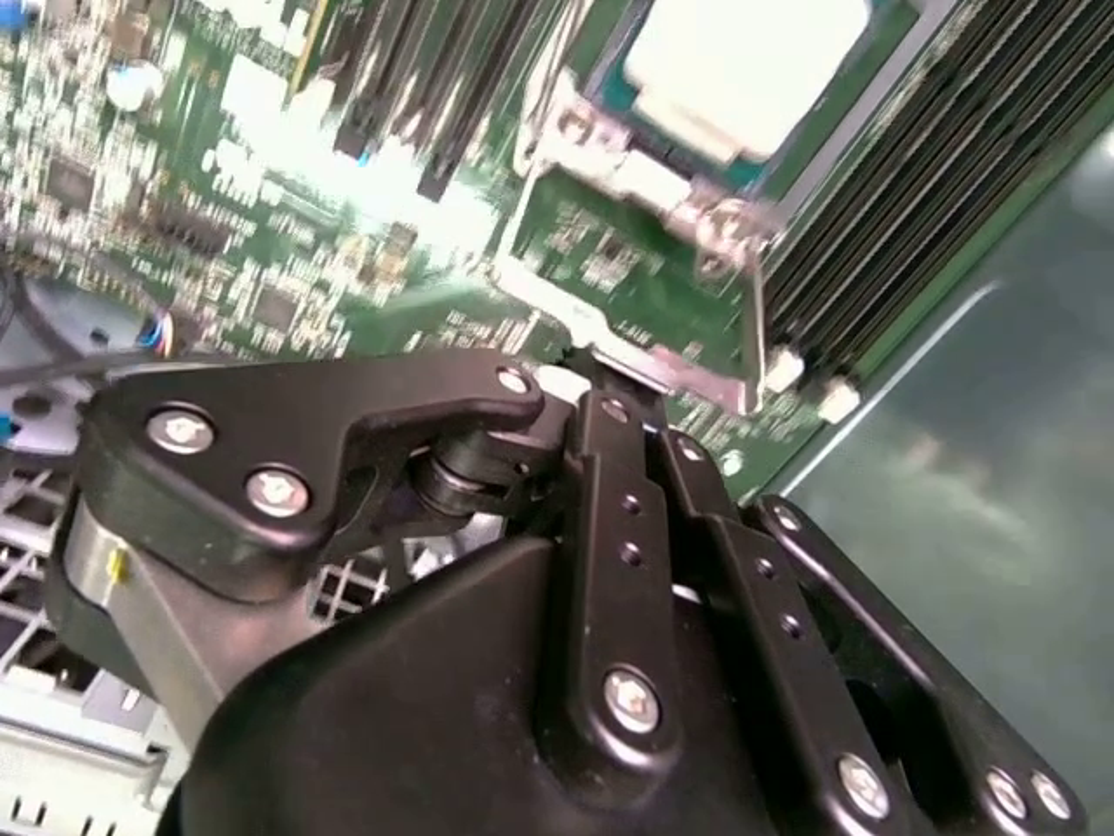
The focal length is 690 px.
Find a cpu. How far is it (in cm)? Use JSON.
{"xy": [749, 61], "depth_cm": 15.6}
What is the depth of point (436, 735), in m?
0.06
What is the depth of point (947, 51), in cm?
16.1
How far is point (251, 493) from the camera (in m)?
0.07
